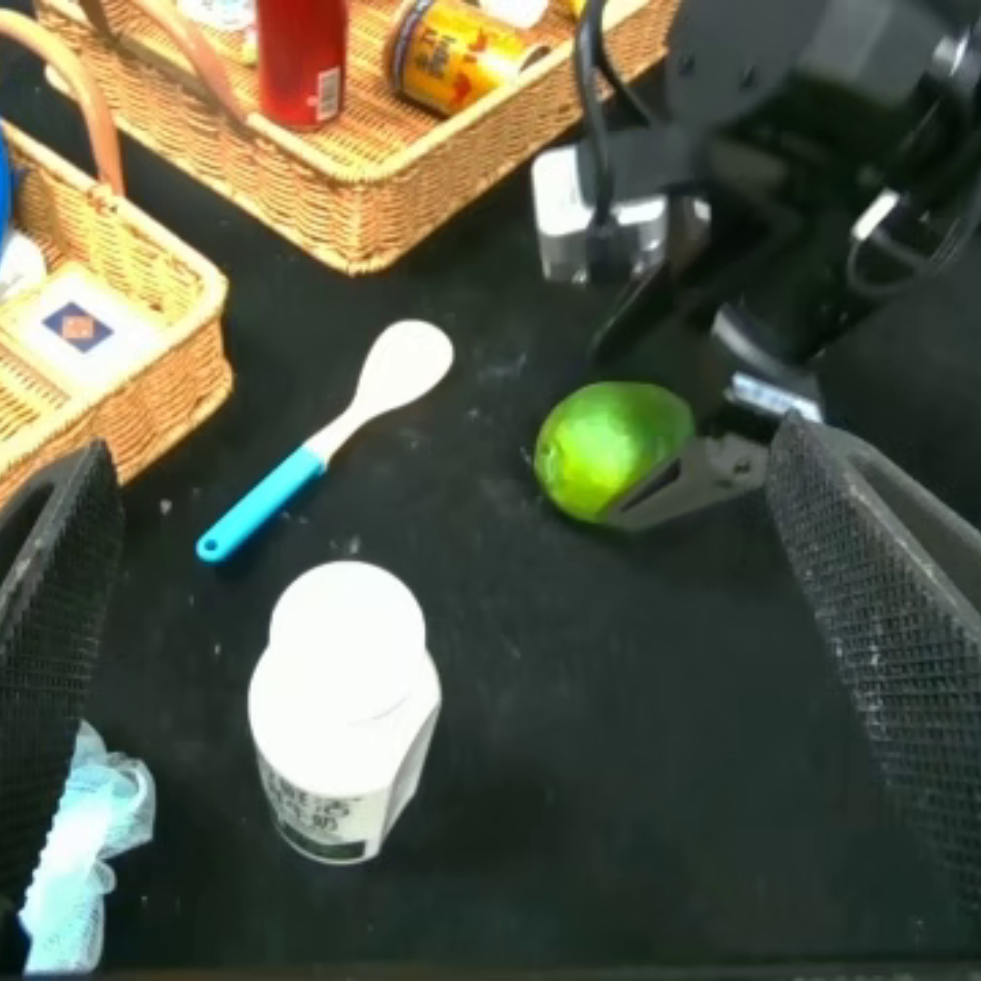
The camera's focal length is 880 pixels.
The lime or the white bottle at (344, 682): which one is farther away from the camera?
the lime
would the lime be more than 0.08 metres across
No.
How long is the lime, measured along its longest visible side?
Maybe 0.068 metres.
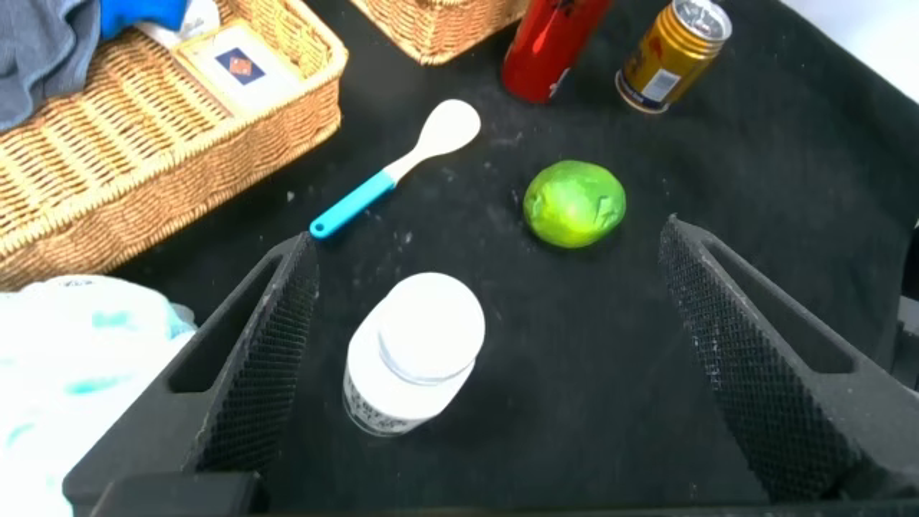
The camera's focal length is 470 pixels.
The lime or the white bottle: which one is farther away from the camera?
the lime
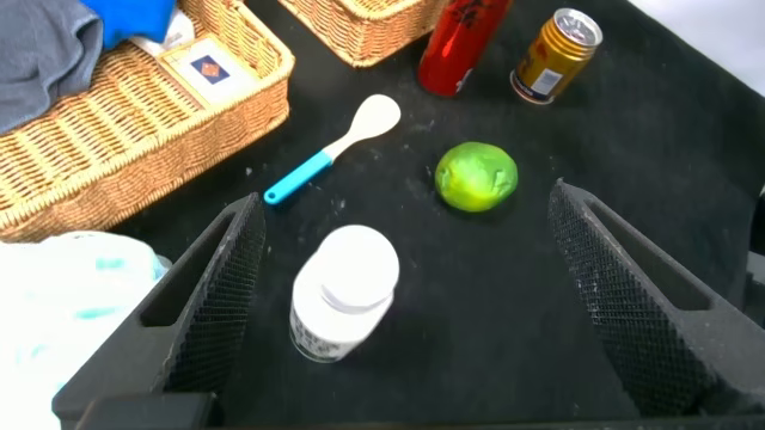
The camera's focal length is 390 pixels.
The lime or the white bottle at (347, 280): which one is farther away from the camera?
the lime
